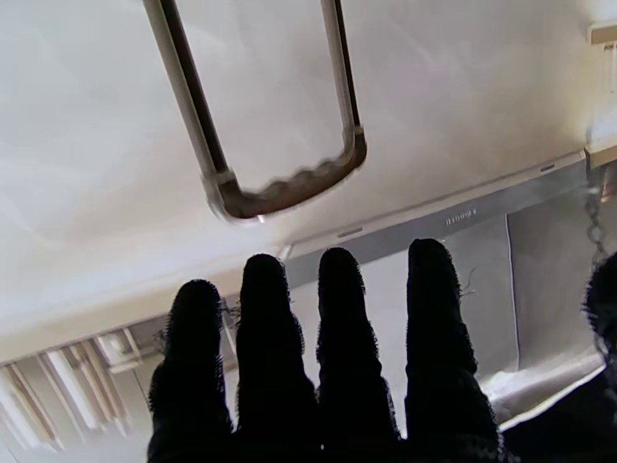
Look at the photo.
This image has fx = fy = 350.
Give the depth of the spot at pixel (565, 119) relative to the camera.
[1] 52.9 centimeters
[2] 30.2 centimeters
[1]
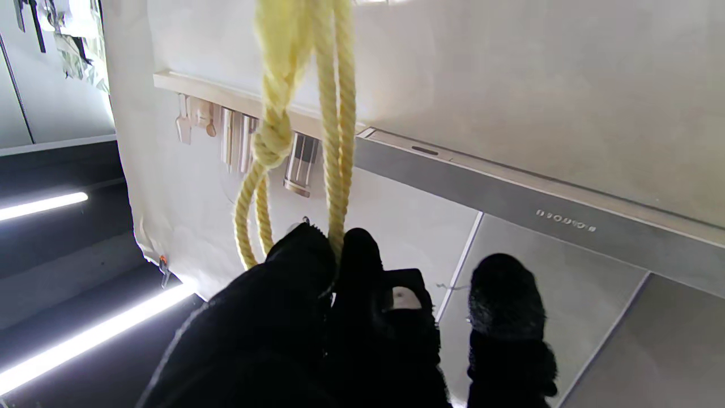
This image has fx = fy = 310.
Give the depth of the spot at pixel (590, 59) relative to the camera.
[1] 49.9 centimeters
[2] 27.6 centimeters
[2]
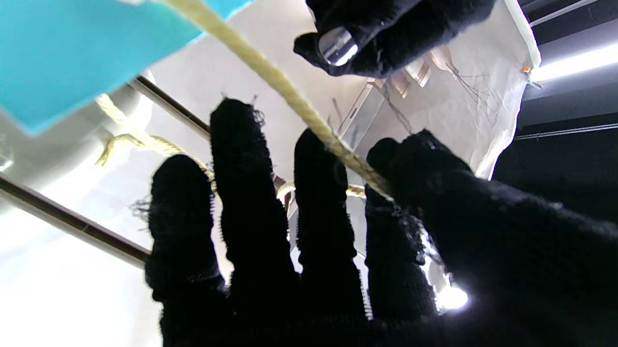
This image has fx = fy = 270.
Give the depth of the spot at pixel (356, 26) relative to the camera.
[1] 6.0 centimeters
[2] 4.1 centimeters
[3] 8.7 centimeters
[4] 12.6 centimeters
[4]
